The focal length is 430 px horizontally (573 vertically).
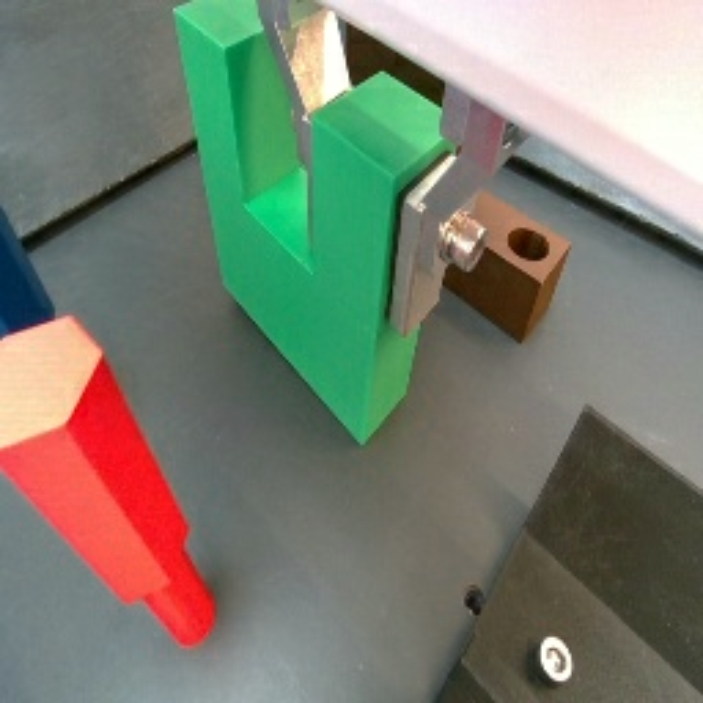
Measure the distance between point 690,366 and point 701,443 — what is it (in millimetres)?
34

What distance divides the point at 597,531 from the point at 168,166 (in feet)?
0.965

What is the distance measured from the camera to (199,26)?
150 mm

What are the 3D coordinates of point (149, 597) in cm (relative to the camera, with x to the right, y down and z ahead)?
(-5.3, 5.0, 11.7)

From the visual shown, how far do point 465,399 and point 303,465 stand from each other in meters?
0.076

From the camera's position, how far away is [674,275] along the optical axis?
236 millimetres

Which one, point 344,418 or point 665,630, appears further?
point 344,418

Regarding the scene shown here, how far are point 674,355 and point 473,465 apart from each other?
4.57 inches

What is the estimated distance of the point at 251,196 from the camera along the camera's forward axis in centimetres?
17.9

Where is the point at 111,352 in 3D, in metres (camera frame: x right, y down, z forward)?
(-0.114, -0.001, 0.211)

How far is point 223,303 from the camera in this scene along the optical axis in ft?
0.747

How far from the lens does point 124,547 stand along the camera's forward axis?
0.094m

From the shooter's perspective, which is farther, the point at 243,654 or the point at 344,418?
the point at 344,418

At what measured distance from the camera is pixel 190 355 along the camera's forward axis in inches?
8.26

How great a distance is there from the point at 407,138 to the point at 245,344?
0.394ft

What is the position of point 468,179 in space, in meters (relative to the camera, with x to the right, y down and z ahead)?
(0.032, -0.033, 0.109)

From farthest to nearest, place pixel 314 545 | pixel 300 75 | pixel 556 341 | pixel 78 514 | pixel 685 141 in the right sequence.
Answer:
pixel 556 341
pixel 314 545
pixel 300 75
pixel 78 514
pixel 685 141

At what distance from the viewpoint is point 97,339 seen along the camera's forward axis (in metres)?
0.216

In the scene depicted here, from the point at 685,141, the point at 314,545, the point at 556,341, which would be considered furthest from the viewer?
the point at 556,341

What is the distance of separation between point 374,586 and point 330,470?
3.9 centimetres

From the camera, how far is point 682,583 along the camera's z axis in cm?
13.3

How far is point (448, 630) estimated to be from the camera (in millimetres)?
146

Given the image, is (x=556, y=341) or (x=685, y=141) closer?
(x=685, y=141)
